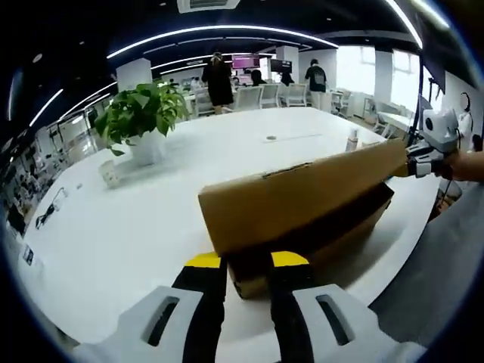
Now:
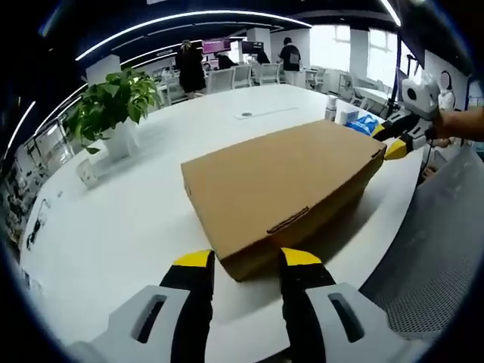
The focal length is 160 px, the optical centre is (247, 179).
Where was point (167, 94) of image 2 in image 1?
[195, 104]
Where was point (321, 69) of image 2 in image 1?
[347, 92]
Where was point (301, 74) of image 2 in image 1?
[327, 96]
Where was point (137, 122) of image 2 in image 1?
[164, 134]
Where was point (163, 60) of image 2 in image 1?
[193, 70]
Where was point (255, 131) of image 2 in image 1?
[279, 156]
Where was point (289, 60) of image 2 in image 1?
[315, 81]
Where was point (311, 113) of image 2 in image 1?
[333, 141]
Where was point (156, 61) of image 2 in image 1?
[186, 70]
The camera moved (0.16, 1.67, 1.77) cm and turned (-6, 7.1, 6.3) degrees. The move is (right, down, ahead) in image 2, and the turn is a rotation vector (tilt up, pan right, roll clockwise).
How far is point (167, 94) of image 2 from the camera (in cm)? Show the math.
Same point in image 1: (195, 104)
Lens distortion: too large to triangulate
Depth: about 244.0 cm
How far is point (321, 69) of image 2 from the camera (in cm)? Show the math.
Same point in image 1: (347, 92)
Lens distortion: too large to triangulate
Depth: about 356.5 cm
